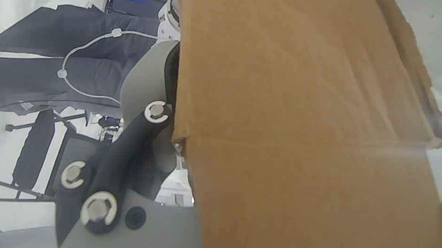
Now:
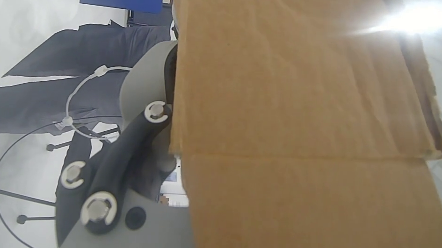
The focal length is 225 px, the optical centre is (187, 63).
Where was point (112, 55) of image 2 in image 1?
[91, 40]
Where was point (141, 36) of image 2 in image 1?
[122, 24]
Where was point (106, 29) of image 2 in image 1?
[86, 13]
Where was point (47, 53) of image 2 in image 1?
[21, 28]
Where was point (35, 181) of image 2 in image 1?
out of view
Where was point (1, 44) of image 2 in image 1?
out of view
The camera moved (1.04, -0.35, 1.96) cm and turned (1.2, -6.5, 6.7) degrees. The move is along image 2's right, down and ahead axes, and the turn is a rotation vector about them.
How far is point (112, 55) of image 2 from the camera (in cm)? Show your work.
Same point in image 1: (91, 40)
Lens distortion: small
Corrected for the turn = (91, 40) rotated by (-1.2, 6.5, -6.7) degrees = (118, 55)
Disparity in x = 118 - 112 = 6 px, too small to triangulate
Depth by eye ≈ 88.6 cm
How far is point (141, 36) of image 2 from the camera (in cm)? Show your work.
Same point in image 1: (122, 24)
Lens distortion: small
Corrected for the turn = (122, 24) rotated by (-1.2, 6.5, -6.7) degrees = (145, 36)
Disparity in x = 145 - 141 = 4 px, too small to triangulate
Depth by eye ≈ 92.4 cm
